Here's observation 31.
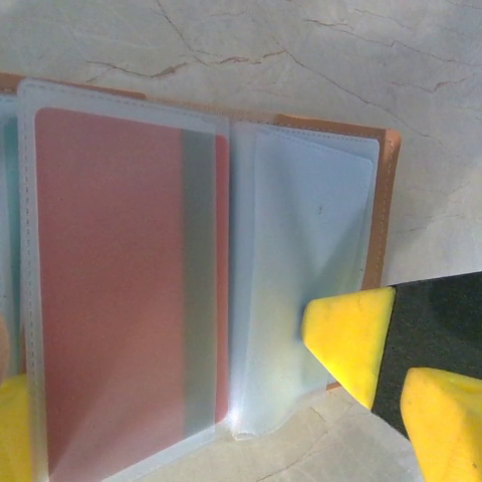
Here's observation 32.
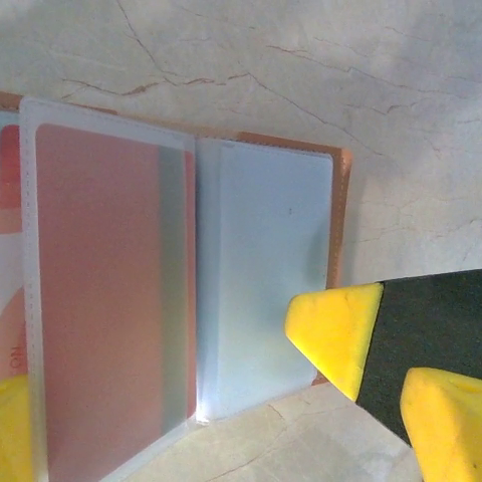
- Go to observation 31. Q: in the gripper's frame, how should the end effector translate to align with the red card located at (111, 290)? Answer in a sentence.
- Go 0.028 m to the left and 0.020 m up.
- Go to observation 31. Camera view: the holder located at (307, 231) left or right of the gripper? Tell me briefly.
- Should be right.
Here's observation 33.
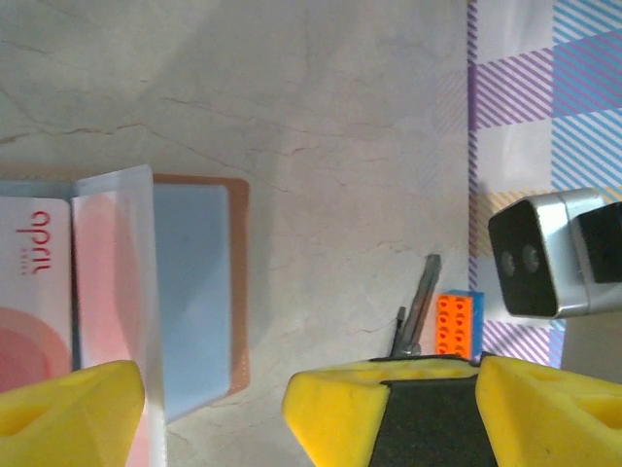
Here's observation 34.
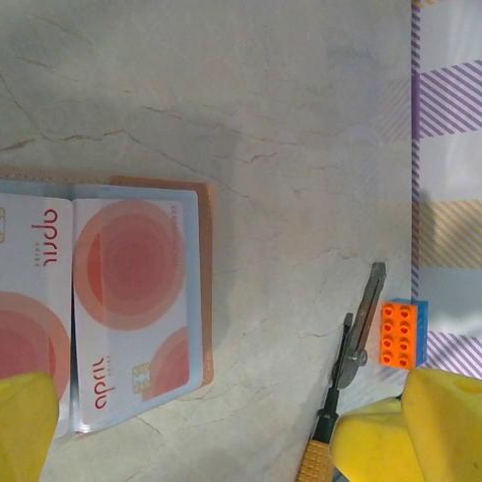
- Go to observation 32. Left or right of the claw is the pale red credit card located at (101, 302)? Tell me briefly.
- Left, no doubt.
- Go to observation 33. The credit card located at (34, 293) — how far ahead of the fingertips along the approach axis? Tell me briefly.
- About 0.030 m, forward only.
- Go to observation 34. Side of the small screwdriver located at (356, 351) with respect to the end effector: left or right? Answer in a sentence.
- Pretty sure it's right.
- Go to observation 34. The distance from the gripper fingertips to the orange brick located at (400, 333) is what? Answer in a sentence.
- Distance is 0.352 m.
